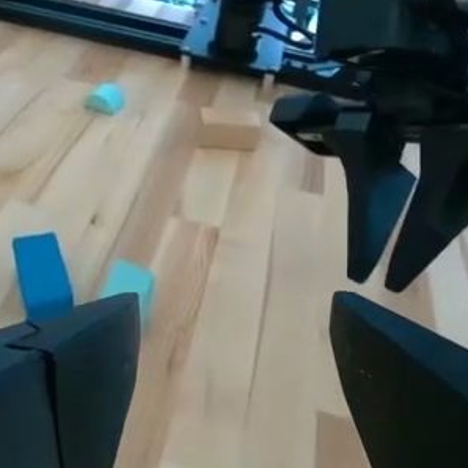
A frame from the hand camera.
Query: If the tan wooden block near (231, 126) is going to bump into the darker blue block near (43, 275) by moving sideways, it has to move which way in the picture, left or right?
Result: left
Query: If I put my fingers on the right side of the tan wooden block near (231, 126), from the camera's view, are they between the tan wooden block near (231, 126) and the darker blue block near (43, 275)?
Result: no
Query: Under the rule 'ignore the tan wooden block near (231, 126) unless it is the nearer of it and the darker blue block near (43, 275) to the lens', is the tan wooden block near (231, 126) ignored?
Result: yes
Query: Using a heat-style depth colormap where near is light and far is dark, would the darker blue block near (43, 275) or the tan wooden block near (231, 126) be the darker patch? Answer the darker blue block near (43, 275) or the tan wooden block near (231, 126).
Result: the tan wooden block
